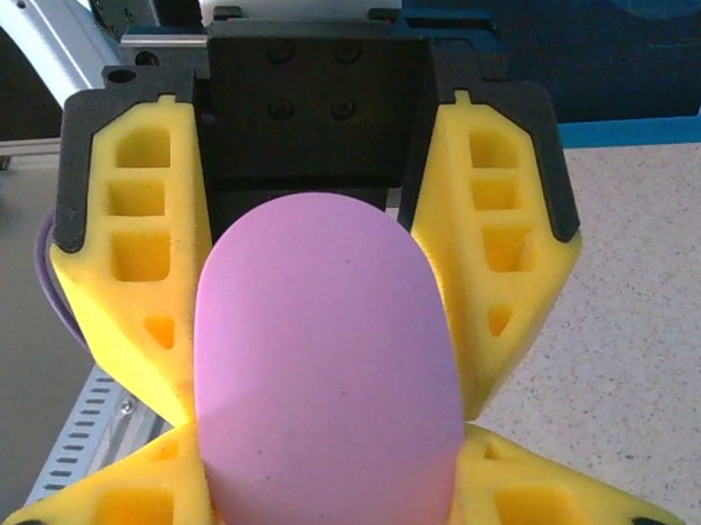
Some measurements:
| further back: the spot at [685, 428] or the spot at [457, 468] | spot at [685, 428] |
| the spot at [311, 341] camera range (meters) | 0.082 |
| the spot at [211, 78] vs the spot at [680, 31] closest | spot at [211, 78] |
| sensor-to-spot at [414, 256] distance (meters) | 0.091 |
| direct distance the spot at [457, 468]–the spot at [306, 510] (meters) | 0.022 |
